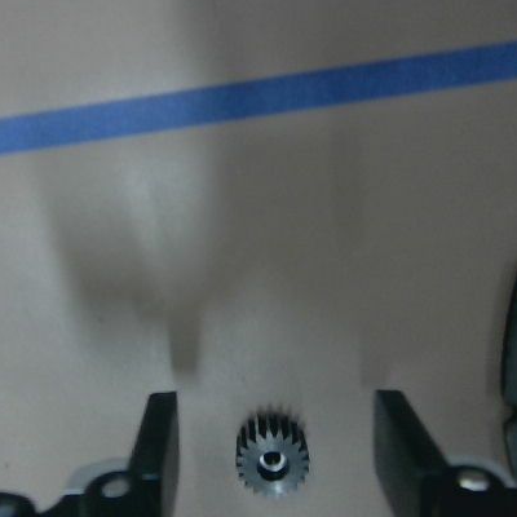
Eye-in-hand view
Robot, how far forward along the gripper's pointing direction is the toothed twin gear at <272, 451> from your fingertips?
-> 0.015 meters
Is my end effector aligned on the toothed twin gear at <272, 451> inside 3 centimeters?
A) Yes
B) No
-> A)
